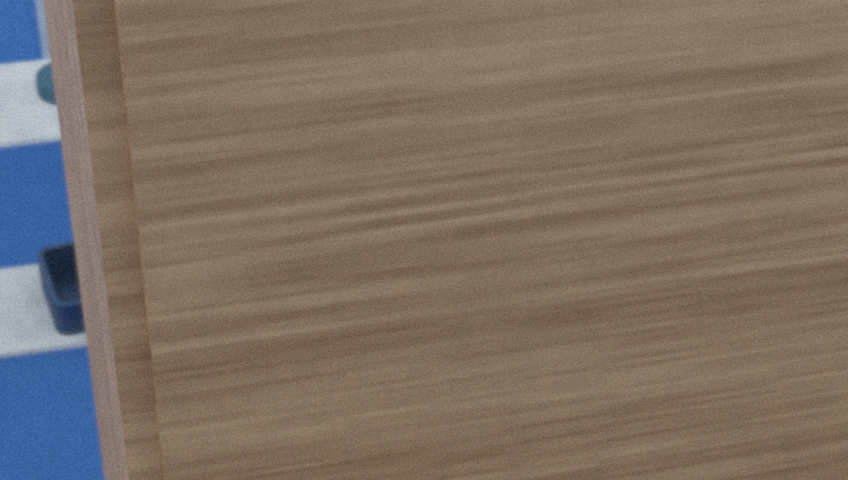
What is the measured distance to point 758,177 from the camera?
24.4 cm

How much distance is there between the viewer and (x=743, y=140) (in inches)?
9.45

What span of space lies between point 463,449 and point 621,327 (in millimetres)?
29

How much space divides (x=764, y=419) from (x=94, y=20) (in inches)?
4.65

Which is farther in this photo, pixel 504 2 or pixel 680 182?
pixel 680 182

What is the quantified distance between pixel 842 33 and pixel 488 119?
0.153ft

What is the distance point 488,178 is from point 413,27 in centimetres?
2.5

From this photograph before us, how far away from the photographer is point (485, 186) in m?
0.234

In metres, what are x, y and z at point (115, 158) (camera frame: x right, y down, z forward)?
(-0.037, -0.010, 0.223)

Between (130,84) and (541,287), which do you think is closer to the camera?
(130,84)

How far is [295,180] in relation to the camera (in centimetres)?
22.7

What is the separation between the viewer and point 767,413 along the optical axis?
27.1cm

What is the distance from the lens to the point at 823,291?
0.259m

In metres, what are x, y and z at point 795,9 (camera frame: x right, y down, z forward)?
(0.046, -0.029, 0.230)

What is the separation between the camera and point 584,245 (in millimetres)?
244

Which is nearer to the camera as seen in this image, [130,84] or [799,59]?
[130,84]

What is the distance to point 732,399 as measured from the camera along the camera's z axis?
267mm

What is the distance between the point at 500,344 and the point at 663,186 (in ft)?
0.102

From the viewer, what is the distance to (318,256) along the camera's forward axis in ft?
0.770

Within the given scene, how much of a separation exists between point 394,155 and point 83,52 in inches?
1.58

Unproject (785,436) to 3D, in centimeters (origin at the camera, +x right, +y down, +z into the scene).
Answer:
(5.4, 2.9, 27.5)
